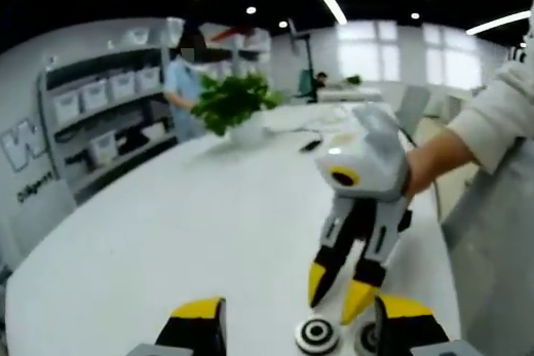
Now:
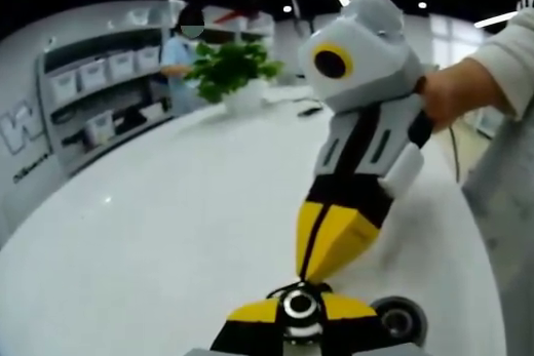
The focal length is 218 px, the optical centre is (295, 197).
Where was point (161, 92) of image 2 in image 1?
[162, 112]
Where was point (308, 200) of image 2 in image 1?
[315, 261]
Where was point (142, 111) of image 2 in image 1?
[144, 131]
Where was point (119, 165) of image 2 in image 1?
[133, 197]
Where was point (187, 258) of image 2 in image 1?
[226, 296]
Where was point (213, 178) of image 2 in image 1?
[232, 222]
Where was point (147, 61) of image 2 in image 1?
[148, 81]
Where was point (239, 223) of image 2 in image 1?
[263, 267]
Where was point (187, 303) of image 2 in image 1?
[233, 331]
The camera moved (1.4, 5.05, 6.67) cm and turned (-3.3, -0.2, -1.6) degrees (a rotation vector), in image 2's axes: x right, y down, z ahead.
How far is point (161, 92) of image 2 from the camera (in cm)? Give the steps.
Same point in image 1: (162, 112)
Lens distortion: too large to triangulate
Estimated depth ~ 212.1 cm
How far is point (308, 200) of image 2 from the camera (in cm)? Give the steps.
Same point in image 1: (315, 261)
Lens distortion: small
Corrected for the turn = (315, 261) rotated by (3.3, 0.2, 1.6) degrees = (314, 248)
Shift in y = 248 - 200 = 48 px
Pixels from centre = 248 - 197 = 51 px
Depth = (focal length * move down - pixels from centre * move ahead) / shift = (218 * 5.05 - 51 * 6.67) / 48 = (1100.9 - 340.17) / 48 = 760.73 / 48 = 15.8 cm
